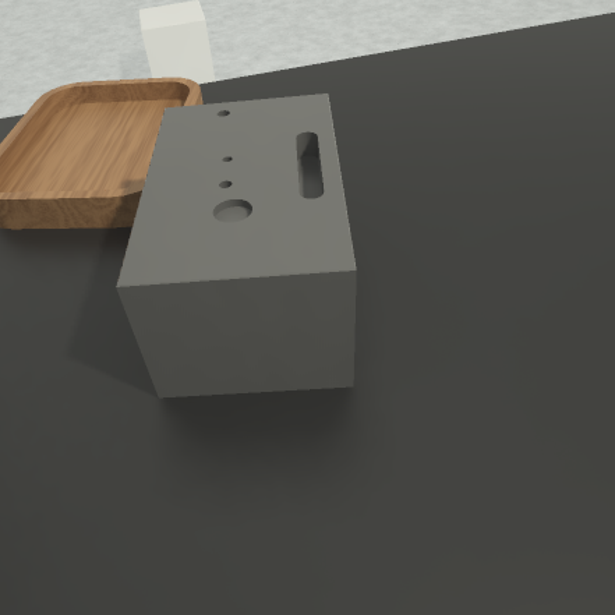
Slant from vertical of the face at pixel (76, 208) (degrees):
0
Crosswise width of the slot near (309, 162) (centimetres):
1
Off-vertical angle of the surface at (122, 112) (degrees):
90
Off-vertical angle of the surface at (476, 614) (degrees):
90
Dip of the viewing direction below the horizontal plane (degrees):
44
